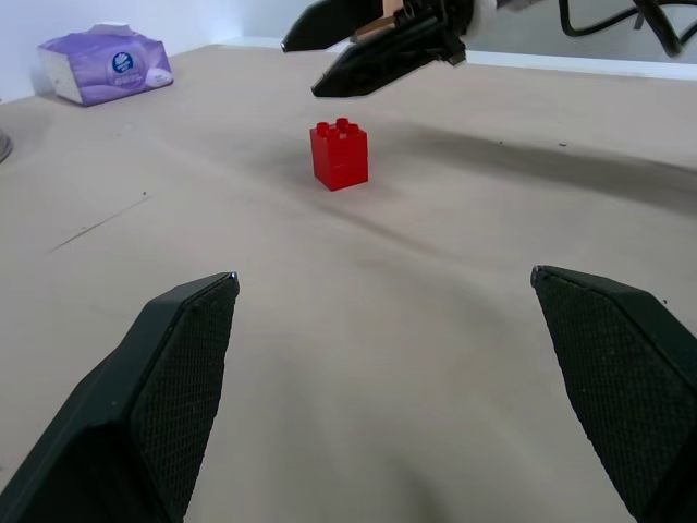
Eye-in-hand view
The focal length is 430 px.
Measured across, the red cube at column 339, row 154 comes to 40mm.
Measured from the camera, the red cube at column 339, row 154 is 291mm away.
